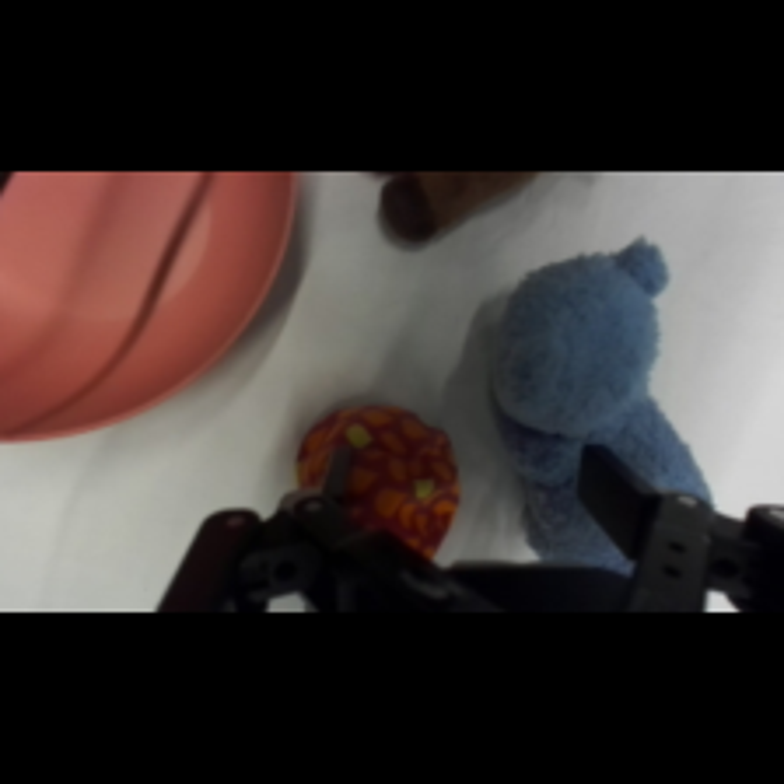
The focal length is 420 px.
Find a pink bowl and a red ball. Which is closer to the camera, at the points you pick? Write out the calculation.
Pink bowl: at (124, 299), depth ~ 18.4 cm
Red ball: at (379, 477), depth ~ 15.8 cm
Compare the depths: 15.8 < 18.4
Answer: red ball
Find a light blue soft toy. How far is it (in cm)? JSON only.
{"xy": [586, 376], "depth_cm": 14.2}
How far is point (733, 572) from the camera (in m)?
0.104
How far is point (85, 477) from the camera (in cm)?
19.4
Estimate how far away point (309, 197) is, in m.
0.195
